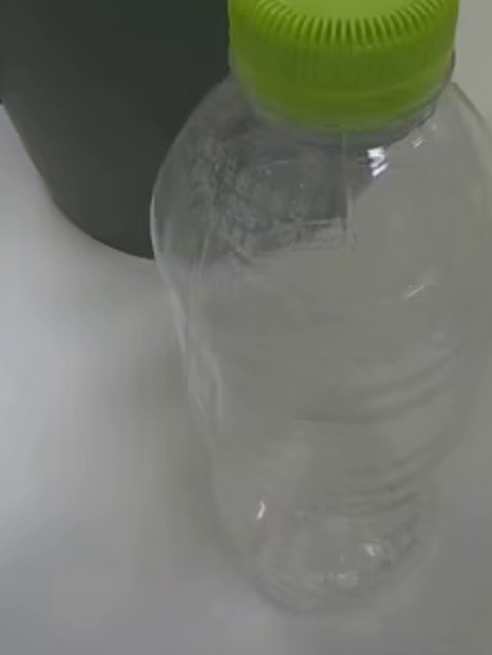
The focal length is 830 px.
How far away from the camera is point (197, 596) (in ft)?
0.87

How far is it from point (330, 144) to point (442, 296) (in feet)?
0.12

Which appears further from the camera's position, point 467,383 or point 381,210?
point 467,383

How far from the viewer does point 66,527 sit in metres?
0.28

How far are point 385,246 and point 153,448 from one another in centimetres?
18.6

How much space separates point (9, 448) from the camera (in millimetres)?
297

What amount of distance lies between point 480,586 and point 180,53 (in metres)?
0.18

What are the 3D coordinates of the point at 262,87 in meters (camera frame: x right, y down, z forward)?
(0.002, -0.031, 0.105)

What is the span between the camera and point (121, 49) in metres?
0.23

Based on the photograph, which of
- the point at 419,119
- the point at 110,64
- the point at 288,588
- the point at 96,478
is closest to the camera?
the point at 419,119

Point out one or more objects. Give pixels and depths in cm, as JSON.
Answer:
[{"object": "plastic bottle", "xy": [341, 326], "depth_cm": 13.4}]

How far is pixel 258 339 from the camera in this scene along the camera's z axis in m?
0.14

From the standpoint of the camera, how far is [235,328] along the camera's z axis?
0.14 m

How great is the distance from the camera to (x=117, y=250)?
34.2cm

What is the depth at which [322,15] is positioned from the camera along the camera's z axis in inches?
3.76

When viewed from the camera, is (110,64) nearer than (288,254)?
No

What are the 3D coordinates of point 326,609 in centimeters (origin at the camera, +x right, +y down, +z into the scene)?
(2.5, 8.4, 26.1)
